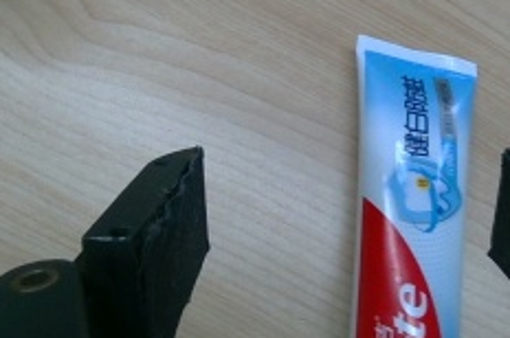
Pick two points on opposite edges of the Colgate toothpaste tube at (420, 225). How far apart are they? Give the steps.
True size ≈ 3.9 cm
Edge pixels: (360, 224), (463, 227)
Size in the image = √((463 - 360)² + (227 - 224)²) = 103 px
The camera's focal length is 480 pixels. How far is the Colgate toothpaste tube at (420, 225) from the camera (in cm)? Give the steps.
Depth = focal length · true size / size in the image = 480 · 3.9 / 103 = 18.2 cm
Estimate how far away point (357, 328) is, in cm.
16.5
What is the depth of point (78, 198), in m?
0.188
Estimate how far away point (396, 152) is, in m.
0.187
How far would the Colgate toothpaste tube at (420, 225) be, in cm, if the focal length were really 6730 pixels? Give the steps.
Depth = focal length · true size / size in the image = 6730 · 3.9 / 103 = 254.8 cm
